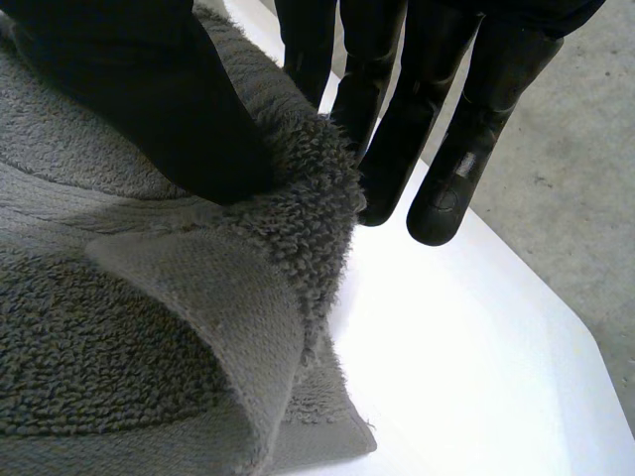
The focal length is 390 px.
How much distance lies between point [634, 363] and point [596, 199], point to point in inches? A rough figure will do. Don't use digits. eleven inches
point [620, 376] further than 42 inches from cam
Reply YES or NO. NO
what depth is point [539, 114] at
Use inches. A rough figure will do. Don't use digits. twenty-three inches
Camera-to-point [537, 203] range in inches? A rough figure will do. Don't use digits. twenty-five inches
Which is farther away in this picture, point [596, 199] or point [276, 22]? point [276, 22]
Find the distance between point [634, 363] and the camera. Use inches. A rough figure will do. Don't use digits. twenty-five inches
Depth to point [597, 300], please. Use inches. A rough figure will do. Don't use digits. twenty-five inches
